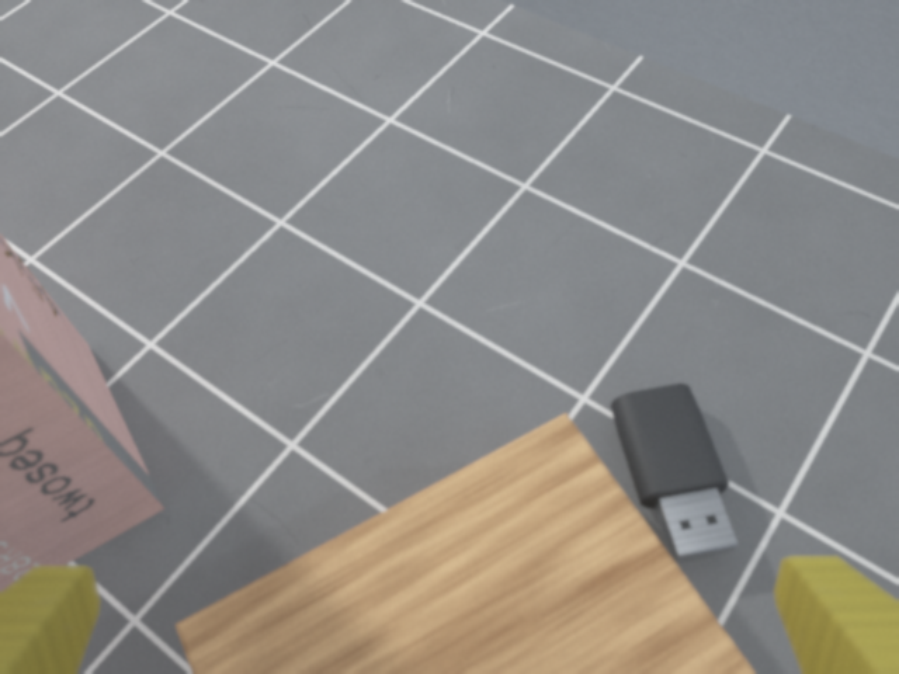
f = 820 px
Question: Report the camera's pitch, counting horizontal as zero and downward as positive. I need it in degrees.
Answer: roughly 57 degrees

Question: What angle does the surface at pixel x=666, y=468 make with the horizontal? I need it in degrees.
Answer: roughly 0 degrees

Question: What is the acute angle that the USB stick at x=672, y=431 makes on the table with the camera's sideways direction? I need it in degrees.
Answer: roughly 80 degrees

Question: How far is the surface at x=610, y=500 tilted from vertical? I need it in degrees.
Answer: roughly 90 degrees

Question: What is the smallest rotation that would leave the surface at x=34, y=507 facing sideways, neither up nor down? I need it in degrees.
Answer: roughly 0 degrees

